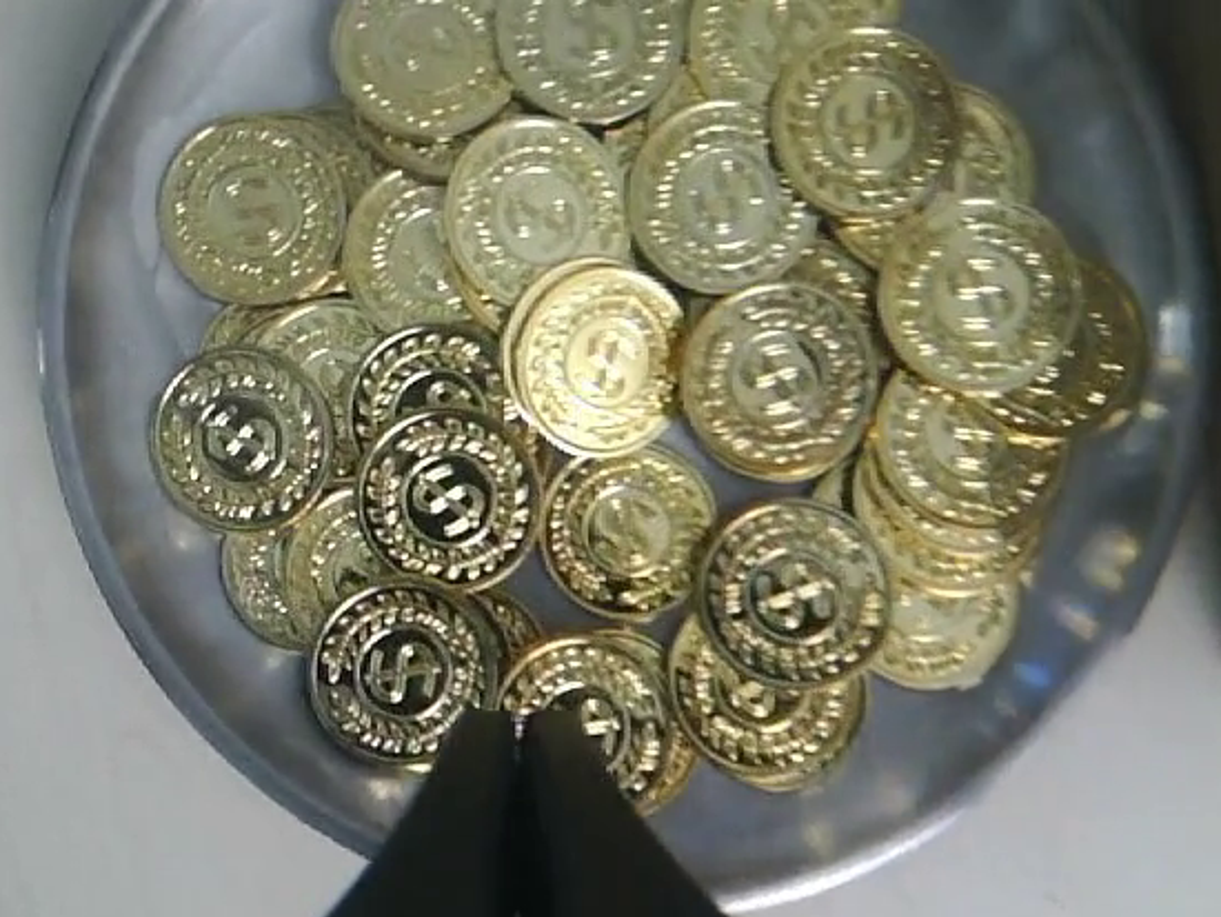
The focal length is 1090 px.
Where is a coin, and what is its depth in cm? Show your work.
Pixel: (240, 427)
Edge pixels: (152, 439), (334, 439)
Apparent span = 334 - 152 = 182 px
Actual span ≈ 3.4 cm
Distance = focal length · actual span / apparent span = 1090 · 3.4 / 182 = 20.4 cm
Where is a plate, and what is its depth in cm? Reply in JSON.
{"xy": [123, 320], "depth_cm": 20.1}
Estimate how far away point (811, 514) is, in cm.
19.6
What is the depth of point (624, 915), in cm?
7.6
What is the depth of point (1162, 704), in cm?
20.3
